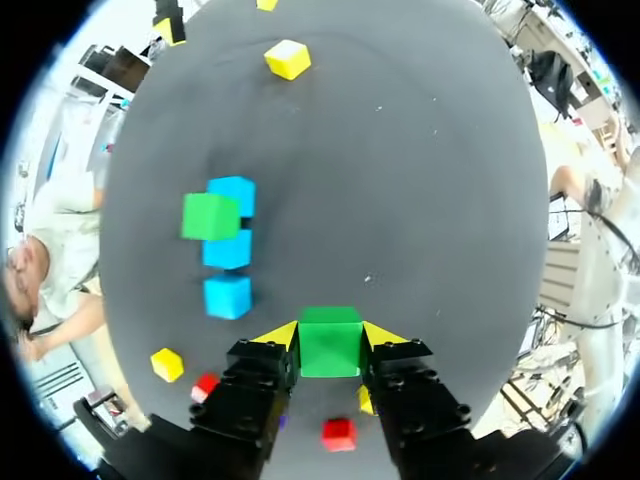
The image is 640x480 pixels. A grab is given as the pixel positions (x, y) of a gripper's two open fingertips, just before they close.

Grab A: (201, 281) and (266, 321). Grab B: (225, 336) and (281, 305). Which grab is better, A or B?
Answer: A

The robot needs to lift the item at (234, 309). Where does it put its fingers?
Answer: [[201, 269], [270, 319]]

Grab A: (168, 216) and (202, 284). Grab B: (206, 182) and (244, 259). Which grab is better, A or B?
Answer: B

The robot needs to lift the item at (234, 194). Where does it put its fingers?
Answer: [[201, 192], [256, 233]]

